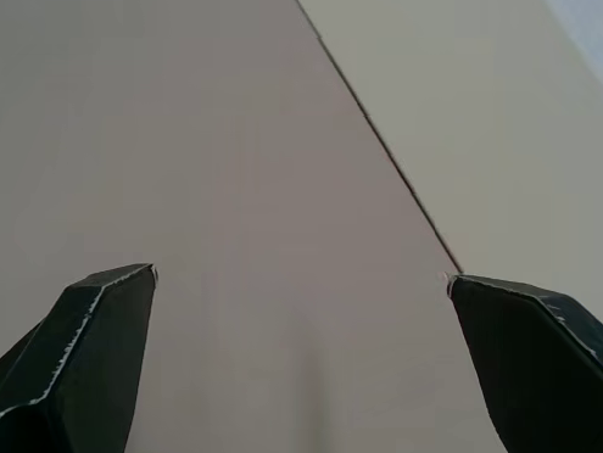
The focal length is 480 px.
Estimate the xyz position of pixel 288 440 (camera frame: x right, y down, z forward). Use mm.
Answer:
(-4, 71, 155)

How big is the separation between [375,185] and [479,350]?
14.4cm

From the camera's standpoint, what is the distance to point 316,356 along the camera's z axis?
17.5 centimetres

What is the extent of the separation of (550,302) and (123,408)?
6.9cm

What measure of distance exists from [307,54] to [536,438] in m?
0.217

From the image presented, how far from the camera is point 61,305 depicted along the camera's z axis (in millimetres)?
69

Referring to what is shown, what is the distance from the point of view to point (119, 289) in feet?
0.253

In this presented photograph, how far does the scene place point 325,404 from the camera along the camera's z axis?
16.9 cm

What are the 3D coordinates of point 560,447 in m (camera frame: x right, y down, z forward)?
(0.037, 0.031, 0.068)

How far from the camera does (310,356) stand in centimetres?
17.4

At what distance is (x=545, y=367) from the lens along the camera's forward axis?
7.1 cm

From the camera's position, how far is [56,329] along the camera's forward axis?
2.50 inches

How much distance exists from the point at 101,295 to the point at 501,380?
0.220 ft

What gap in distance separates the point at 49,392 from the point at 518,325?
69 millimetres

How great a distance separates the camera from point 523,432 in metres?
0.076

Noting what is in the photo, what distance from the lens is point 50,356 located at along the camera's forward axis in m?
0.059

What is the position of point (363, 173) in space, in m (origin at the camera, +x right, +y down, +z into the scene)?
(0.029, -0.025, 0.229)
